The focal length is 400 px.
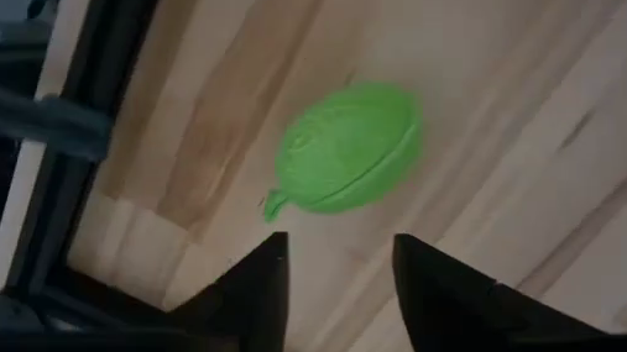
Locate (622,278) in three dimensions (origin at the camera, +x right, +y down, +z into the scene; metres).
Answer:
(0.168, 0.056, 0.217)

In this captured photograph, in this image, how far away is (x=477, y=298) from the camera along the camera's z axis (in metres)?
0.068

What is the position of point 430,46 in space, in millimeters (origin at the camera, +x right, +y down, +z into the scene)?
(54, -60, 186)

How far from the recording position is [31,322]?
0.717ft

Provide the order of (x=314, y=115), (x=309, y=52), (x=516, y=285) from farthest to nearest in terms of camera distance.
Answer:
(x=516, y=285) → (x=309, y=52) → (x=314, y=115)

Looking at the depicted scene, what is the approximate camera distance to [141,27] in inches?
7.26

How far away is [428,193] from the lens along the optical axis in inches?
8.17

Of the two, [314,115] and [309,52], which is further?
[309,52]

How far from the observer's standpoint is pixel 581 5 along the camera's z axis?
0.582ft

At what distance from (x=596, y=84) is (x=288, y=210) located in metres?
0.159

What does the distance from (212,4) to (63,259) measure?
169mm

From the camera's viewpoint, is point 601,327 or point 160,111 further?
point 601,327

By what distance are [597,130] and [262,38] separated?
0.544ft

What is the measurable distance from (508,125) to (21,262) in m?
0.271

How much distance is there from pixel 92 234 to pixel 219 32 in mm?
135

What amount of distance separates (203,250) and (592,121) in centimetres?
21.0

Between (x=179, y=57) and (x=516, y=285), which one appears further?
(x=516, y=285)

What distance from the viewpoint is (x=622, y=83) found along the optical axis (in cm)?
18.6

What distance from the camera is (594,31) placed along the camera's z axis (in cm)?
18.0

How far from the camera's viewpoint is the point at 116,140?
207mm

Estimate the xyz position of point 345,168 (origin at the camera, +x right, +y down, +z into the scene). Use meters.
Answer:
(0.013, -0.003, 0.164)

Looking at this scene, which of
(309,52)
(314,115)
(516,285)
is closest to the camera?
(314,115)

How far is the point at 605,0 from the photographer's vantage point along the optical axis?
0.177 meters
